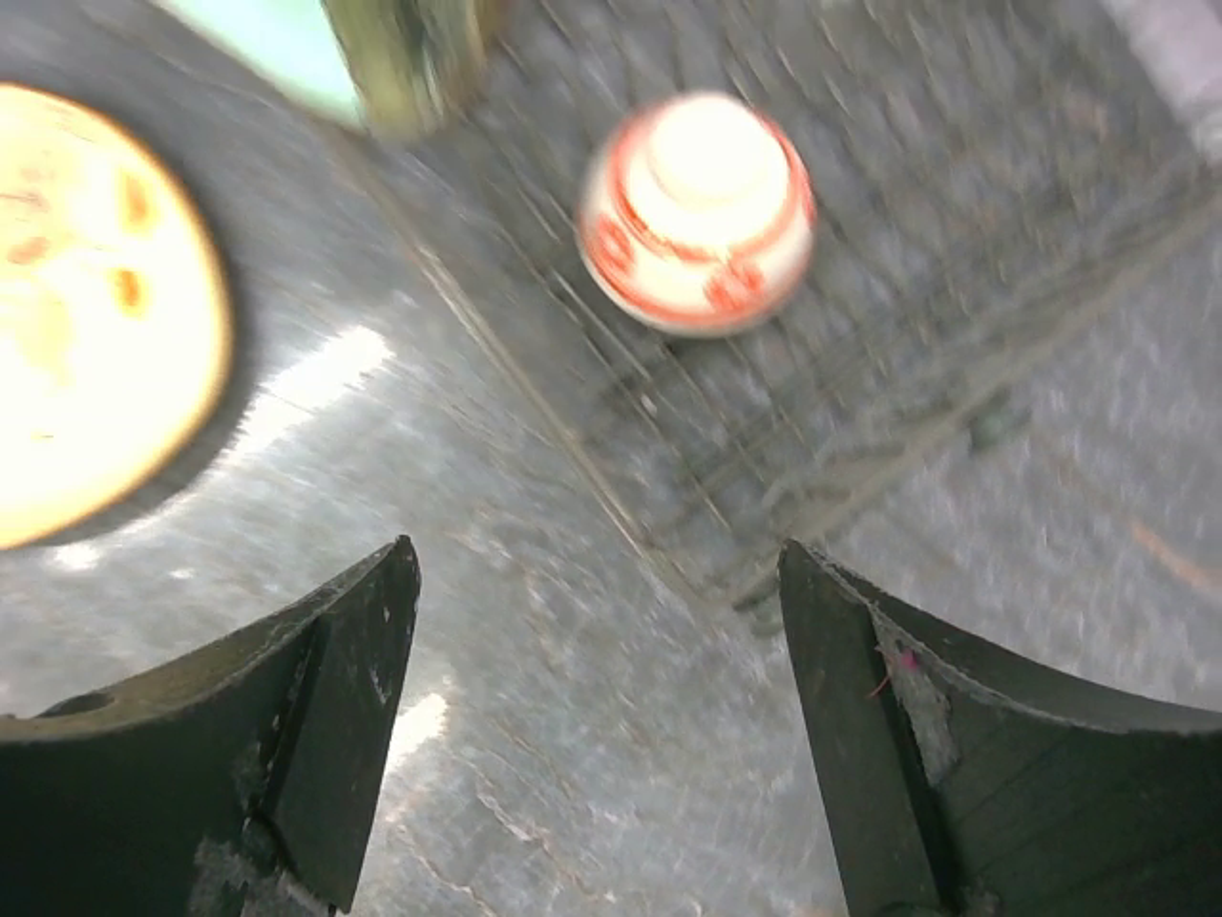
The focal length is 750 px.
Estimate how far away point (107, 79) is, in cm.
35.2
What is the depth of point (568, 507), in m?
0.369
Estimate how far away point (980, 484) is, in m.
0.396
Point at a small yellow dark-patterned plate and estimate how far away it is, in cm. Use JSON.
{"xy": [117, 319], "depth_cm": 32.4}
